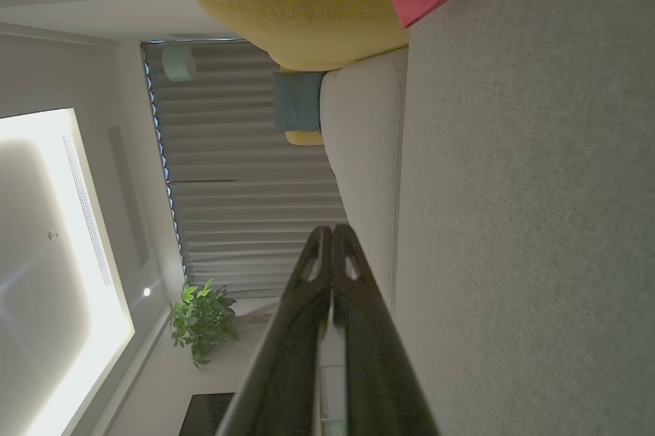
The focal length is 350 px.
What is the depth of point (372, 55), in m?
0.837
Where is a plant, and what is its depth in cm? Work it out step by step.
Position in the image: (201, 319)
Edges: (174, 343), (227, 297)
Apparent size = √((227 − 174)² + (343 − 297)²) = 70 px
Real size ≈ 73.2 cm
Depth = focal length × real size ÷ apparent size = 350 × 73.2 ÷ 70 = 366.0 cm
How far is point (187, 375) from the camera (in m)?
3.279
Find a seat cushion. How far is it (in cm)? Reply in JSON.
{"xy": [371, 147], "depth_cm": 71.3}
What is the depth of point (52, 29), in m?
2.362
